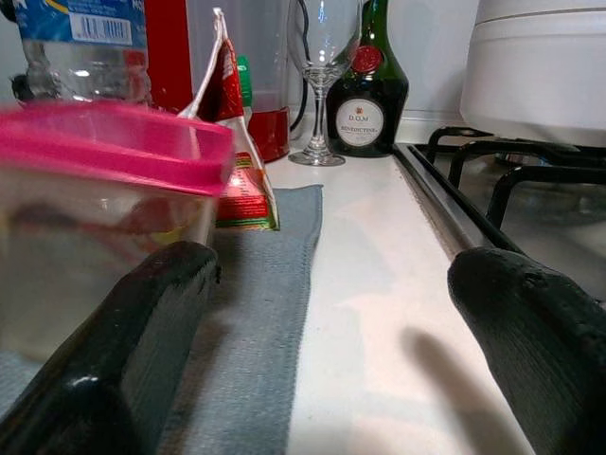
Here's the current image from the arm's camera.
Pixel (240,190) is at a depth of 8.6 inches.
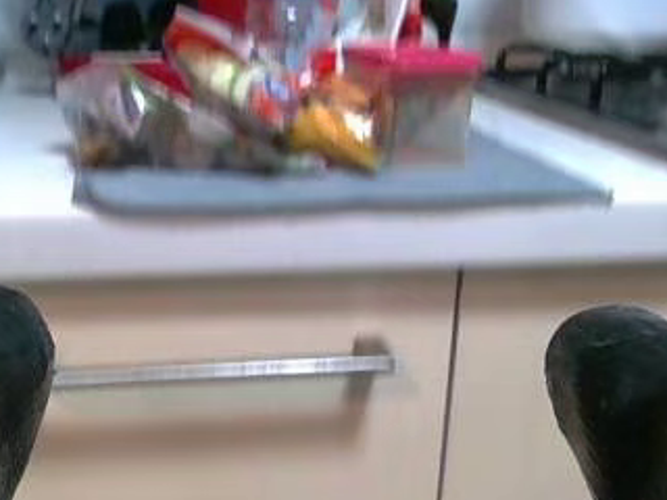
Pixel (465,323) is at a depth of 20.4 inches.
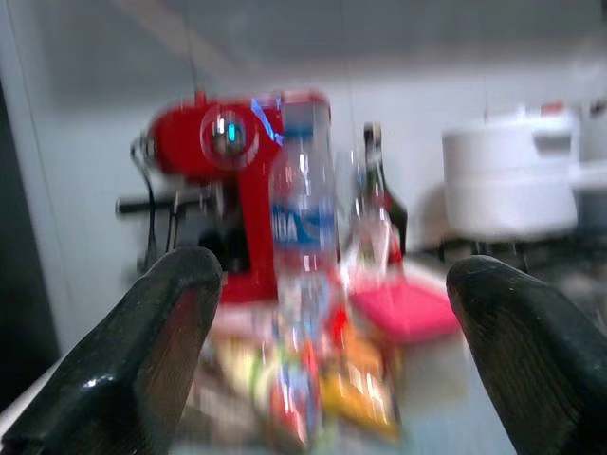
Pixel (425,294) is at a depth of 12.6 inches.
